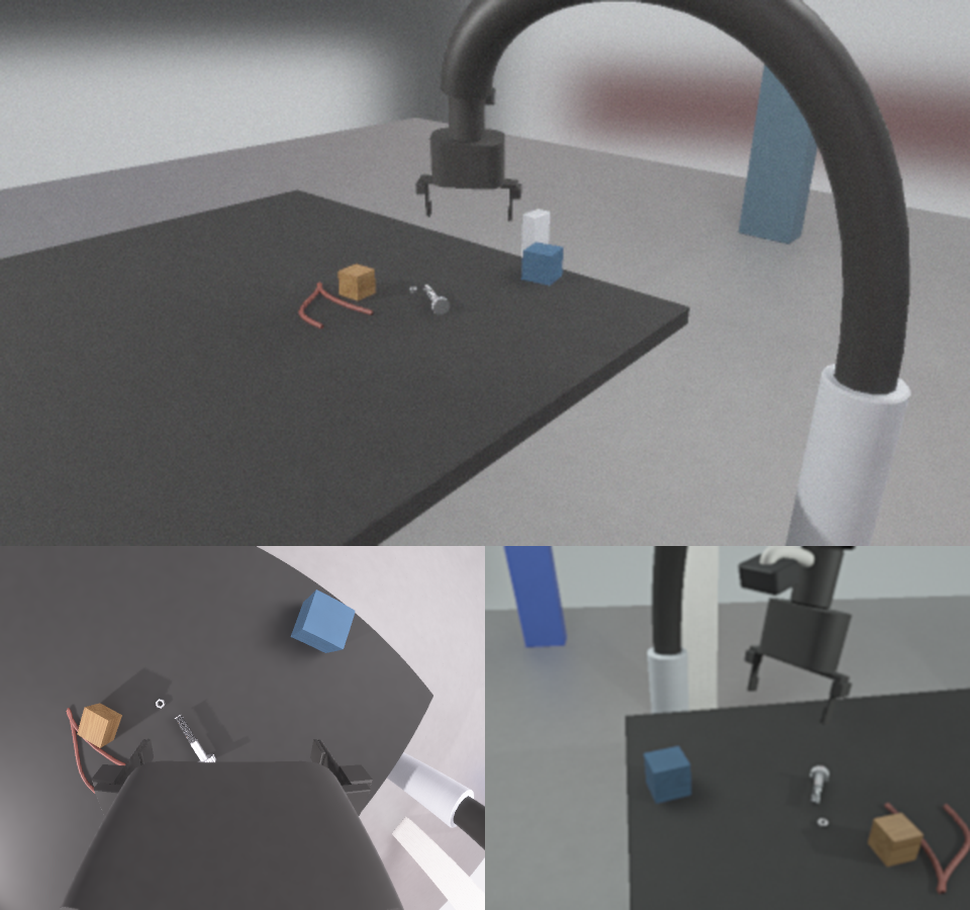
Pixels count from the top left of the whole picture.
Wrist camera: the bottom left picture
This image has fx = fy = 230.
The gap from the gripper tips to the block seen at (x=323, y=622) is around 6.2 inches.
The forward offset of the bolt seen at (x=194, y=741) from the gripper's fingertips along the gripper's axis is 4.0 inches.
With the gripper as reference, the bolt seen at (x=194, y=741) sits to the left.
